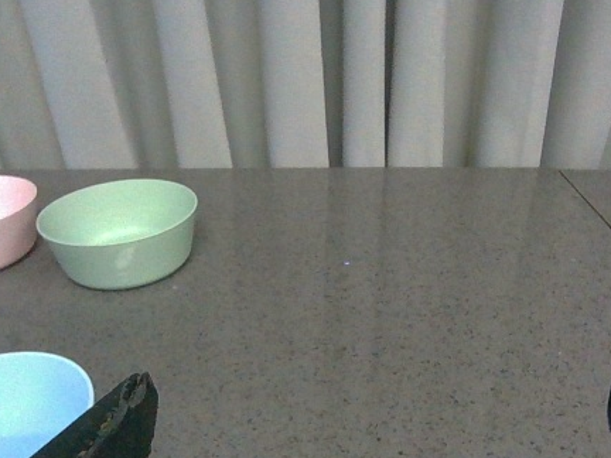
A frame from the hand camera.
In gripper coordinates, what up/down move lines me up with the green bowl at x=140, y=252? Down: 4.9 inches.
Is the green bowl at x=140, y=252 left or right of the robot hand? Left.
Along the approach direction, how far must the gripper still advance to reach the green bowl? Approx. 10.6 inches.
